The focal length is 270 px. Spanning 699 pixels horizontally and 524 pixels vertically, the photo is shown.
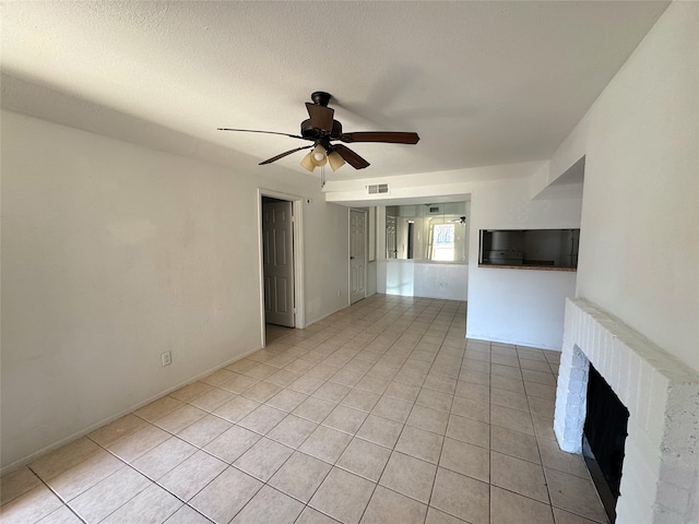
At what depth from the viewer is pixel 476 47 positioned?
3.98ft

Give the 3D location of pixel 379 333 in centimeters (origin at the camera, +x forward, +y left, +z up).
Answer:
(401, -44, -105)

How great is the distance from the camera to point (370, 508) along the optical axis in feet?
4.71

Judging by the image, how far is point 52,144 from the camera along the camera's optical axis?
1768 millimetres

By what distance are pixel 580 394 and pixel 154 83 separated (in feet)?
10.4

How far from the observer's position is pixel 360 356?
325 centimetres

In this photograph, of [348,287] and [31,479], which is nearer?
[31,479]

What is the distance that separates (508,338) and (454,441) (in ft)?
7.40

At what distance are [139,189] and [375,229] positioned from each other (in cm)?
485

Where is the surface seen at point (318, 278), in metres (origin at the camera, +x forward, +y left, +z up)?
(4.52, 0.51, -0.28)

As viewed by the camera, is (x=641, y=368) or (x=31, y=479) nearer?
(x=641, y=368)

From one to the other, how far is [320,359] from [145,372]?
1.64 metres

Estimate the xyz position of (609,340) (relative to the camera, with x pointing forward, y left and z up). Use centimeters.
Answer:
(117, -112, -33)

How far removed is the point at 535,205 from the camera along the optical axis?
3.35 metres

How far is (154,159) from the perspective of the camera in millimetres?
2299

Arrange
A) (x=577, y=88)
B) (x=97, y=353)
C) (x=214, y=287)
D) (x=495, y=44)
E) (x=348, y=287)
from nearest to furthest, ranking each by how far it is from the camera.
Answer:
(x=495, y=44) < (x=577, y=88) < (x=97, y=353) < (x=214, y=287) < (x=348, y=287)

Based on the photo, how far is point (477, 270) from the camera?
3.74 metres

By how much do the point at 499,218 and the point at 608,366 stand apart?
2.67 meters

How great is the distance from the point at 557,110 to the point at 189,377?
147 inches

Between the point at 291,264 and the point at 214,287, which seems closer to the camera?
the point at 214,287

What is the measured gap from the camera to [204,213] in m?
2.73

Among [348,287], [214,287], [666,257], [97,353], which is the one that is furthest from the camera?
[348,287]

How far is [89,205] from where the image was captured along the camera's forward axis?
76.5 inches
